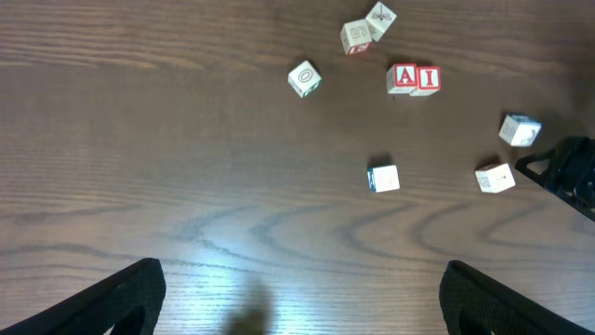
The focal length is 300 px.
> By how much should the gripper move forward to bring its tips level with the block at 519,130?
305 mm
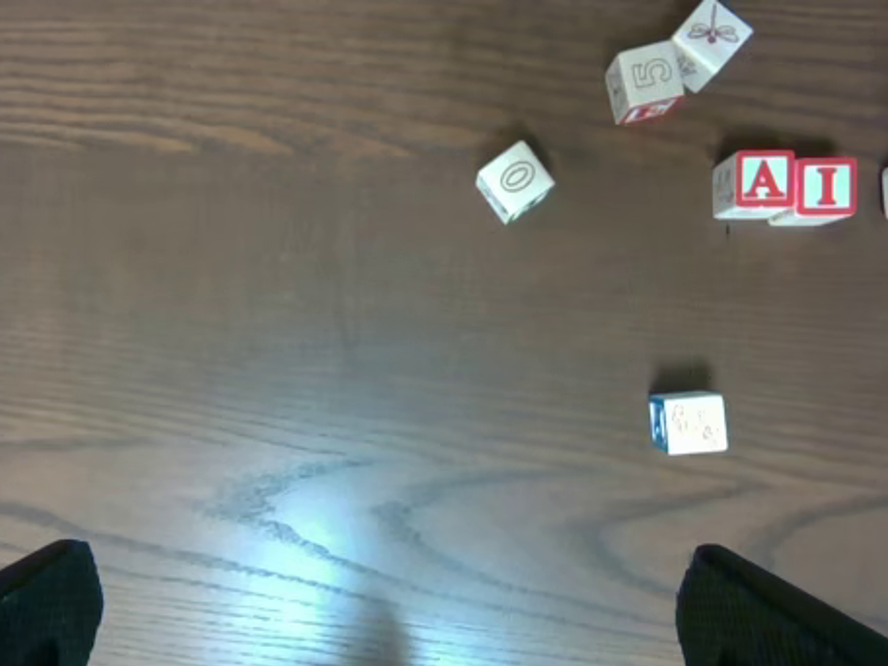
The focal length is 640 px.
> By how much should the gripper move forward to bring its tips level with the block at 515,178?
277 mm
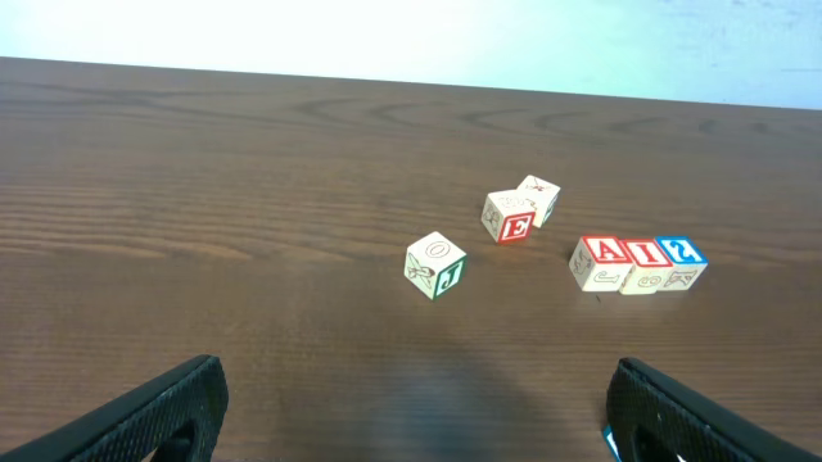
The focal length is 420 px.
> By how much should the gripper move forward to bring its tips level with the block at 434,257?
177 mm
